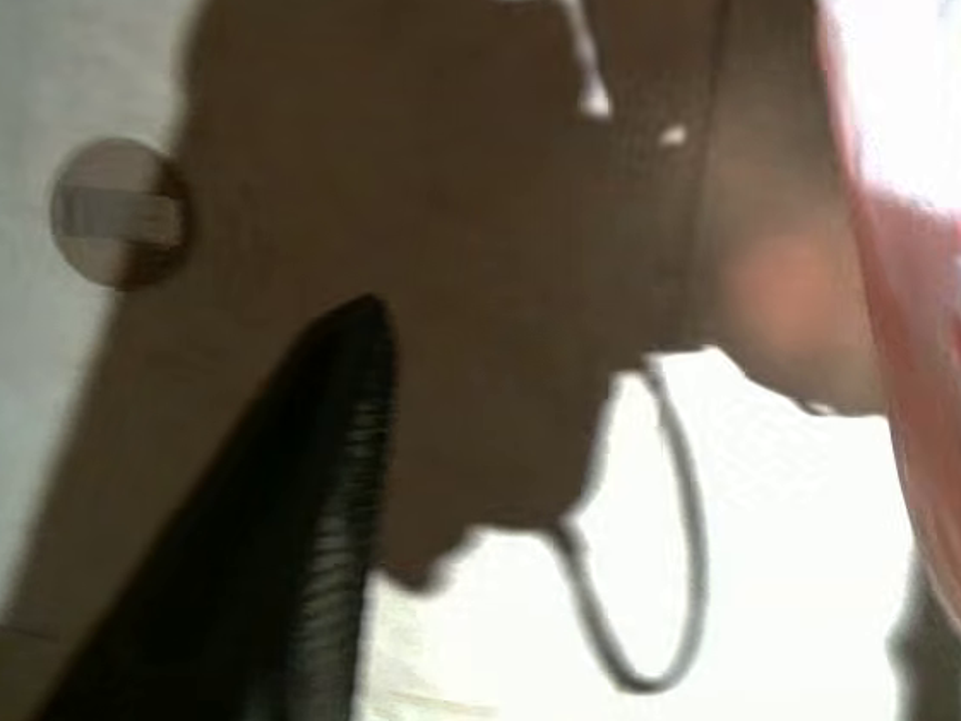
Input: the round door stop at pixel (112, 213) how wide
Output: 2.4 inches
